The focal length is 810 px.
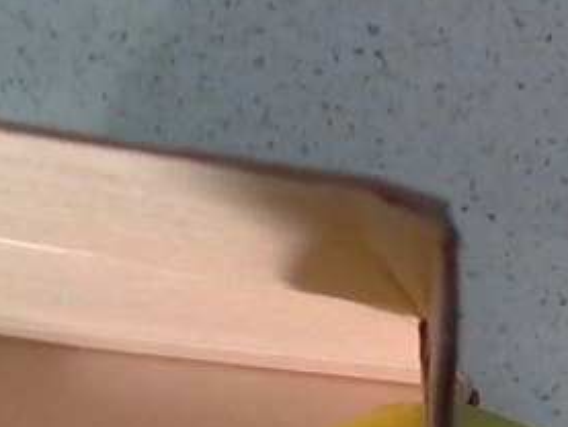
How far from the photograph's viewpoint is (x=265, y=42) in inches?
10.42

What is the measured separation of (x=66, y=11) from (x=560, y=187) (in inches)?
6.80

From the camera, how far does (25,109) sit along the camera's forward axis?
27.2cm

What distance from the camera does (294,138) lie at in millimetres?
255

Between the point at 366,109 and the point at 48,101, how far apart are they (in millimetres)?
102

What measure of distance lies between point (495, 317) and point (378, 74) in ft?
0.278

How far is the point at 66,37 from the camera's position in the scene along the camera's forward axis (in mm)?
277

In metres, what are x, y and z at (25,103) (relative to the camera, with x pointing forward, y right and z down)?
(0.273, -0.082, -0.036)

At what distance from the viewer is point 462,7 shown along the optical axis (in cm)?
25.6

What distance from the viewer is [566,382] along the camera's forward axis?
0.224 metres

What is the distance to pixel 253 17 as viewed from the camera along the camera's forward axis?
267mm

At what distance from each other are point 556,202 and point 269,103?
9.6 centimetres

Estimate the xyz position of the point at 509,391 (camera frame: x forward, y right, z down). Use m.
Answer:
(0.226, 0.064, 0.051)

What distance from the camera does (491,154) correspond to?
0.798 ft

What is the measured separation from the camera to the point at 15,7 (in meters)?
0.283

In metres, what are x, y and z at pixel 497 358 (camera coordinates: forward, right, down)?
(0.229, 0.062, 0.042)
